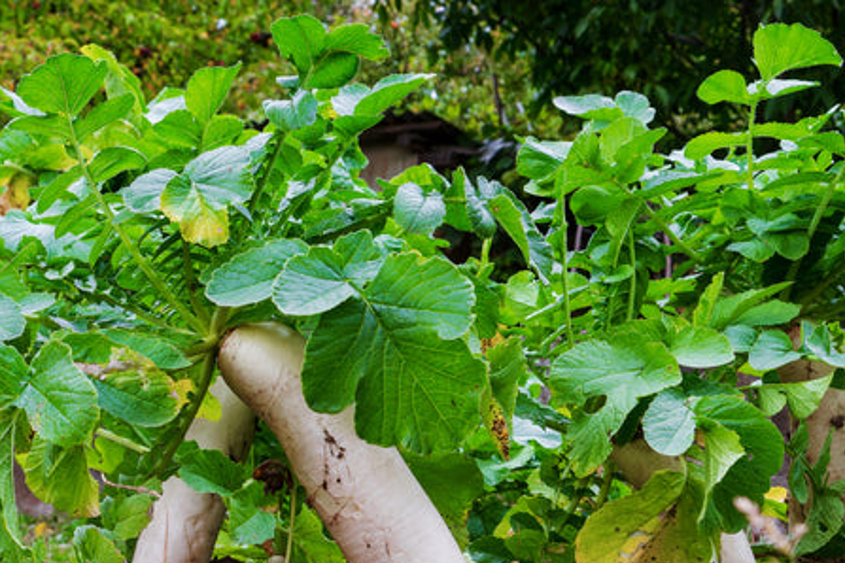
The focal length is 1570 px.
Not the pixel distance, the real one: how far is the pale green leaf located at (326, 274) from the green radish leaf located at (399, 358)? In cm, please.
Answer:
7.3 cm or so.
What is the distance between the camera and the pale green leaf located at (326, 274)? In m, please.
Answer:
It's about 0.973 m away.
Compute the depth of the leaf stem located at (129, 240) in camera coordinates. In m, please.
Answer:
About 1.036 m from the camera.
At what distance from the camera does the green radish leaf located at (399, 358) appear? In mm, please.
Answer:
Roughly 997 mm from the viewpoint.
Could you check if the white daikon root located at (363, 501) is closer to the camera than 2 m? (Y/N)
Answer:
Y
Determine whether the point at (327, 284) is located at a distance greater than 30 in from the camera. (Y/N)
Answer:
Y
